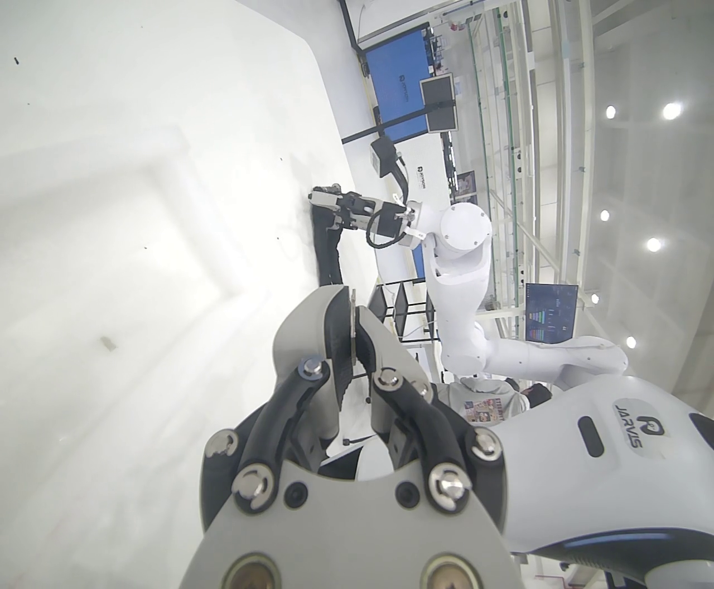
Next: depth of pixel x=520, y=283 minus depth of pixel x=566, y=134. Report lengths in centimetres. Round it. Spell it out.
two hundred six centimetres
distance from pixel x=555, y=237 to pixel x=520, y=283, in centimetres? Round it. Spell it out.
one hundred twenty-six centimetres
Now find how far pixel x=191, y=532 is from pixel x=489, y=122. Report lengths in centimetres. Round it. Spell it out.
seven hundred sixty-four centimetres
